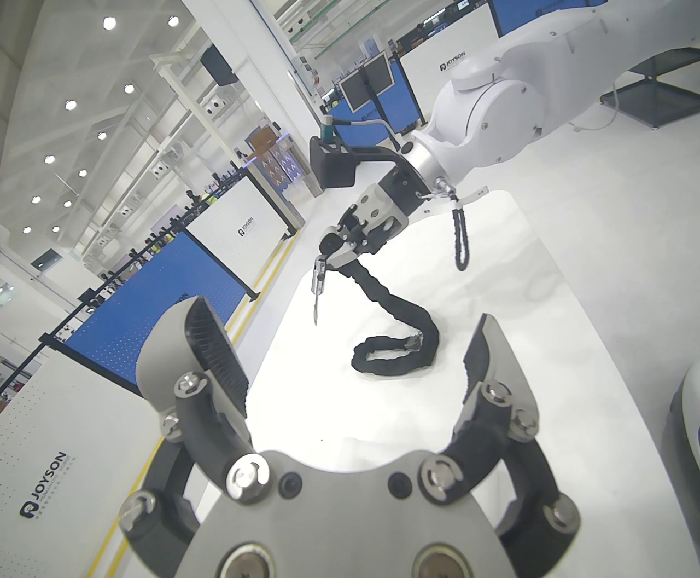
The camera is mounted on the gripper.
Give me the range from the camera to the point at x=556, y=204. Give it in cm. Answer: Approx. 141.8 cm
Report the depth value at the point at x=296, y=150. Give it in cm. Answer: Approx. 414.9 cm
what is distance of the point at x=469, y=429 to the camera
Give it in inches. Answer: Approx. 2.9 in
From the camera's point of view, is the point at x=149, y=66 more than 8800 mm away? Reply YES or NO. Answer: NO
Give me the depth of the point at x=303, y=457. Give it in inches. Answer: Approx. 14.8 in
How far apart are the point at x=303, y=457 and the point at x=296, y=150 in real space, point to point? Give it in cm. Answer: Approx. 467.6 cm
